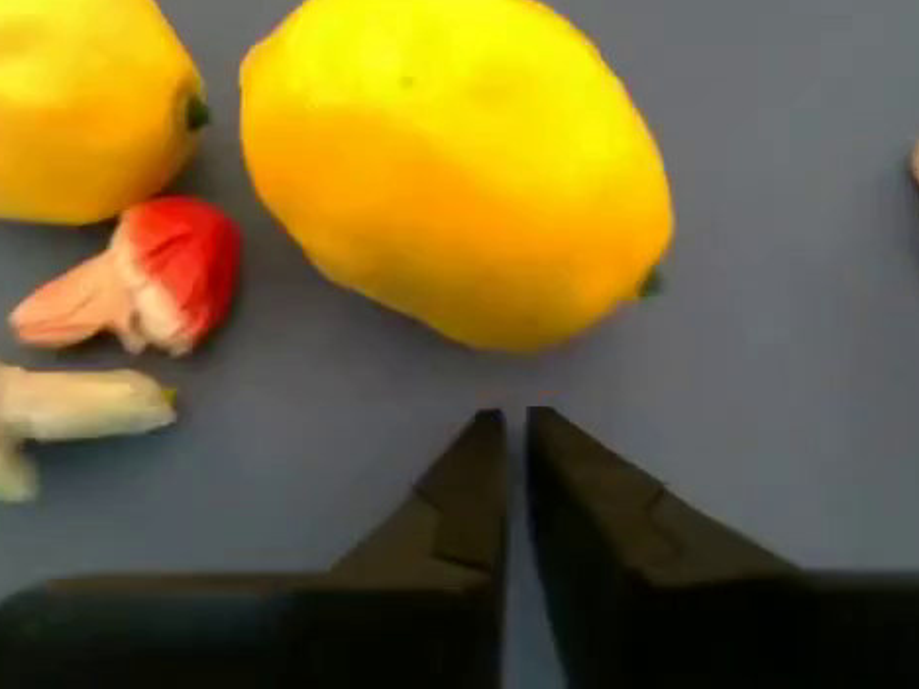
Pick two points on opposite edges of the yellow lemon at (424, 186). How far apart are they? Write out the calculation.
True span: about 4.7 cm
Opposite edges: (321, 272), (594, 47)
Apparent span = sqrt((594 - 321)^2 + (272 - 47)^2) = 354 px
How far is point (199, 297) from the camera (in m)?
0.106
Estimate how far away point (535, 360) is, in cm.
12.2
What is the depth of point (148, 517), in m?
0.105
